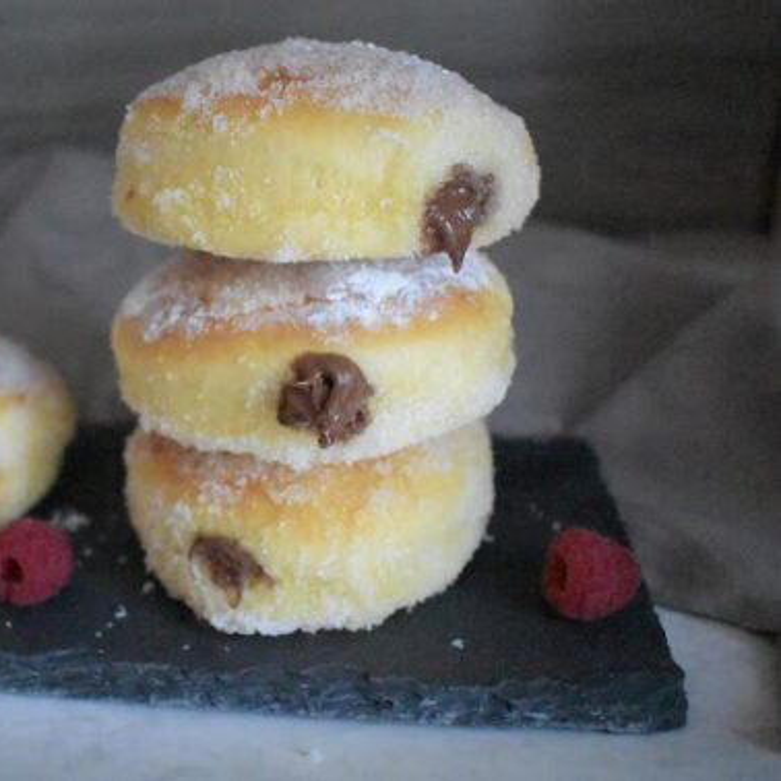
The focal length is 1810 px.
How long is the top donut located at <321, 155> from one end to the other?
Answer: 8.6 cm
What is the true length of the middle donut located at <315, 352>, not its size in pixels?
Answer: 8.4 cm
How far is the bottom donut located at <306, 529> from where the picture was taken?
Answer: 39.5 cm
The length of the bottom donut located at <306, 529> is what?
Answer: 7.7 cm
